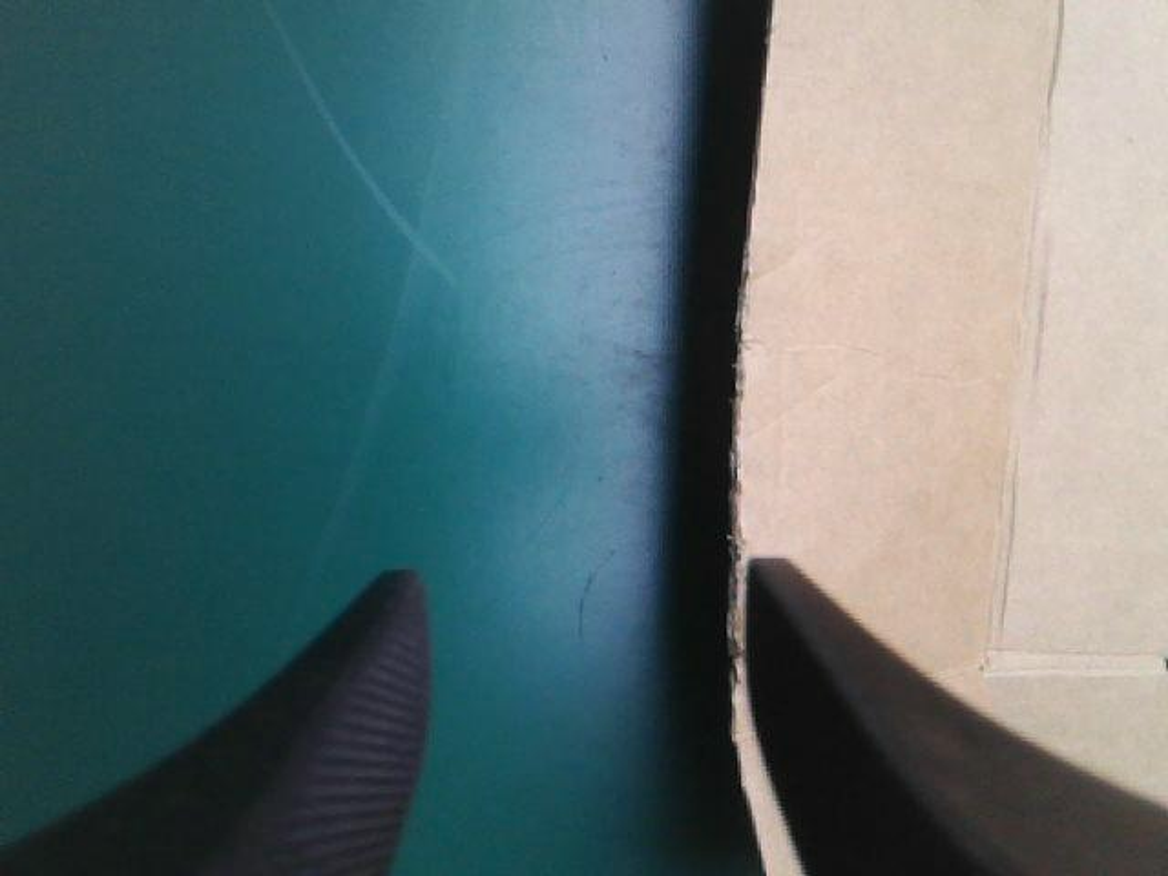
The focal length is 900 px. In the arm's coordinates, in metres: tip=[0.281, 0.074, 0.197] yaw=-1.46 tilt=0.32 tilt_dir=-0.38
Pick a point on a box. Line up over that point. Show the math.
Box: at (895, 329)
Where the gripper would land: (510, 469)
Error right in the image ~ 0.110 m
Error up in the image ~ 0.035 m
Image right, in the arm's axes = (cos(yaw), sin(yaw)) = (cos(-1.46), sin(-1.46)) = (0.111, -0.994)
Image up, in the arm's axes = (-sin(yaw), cos(yaw)) = (0.994, 0.111)
Move = error right * image right + error up * image up = 0.110 * (0.111, -0.994) + 0.035 * (0.994, 0.111) = (0.047, -0.105) m
New position = tip + move = (0.281, 0.074) + (0.047, -0.105) = (0.328, -0.031) m
Length of the move = sqrt(0.047**2 + (-0.105)**2) = 0.115 m
Lined up to begin with (within 0.02 m)? 0.115 >= 0.02, so no
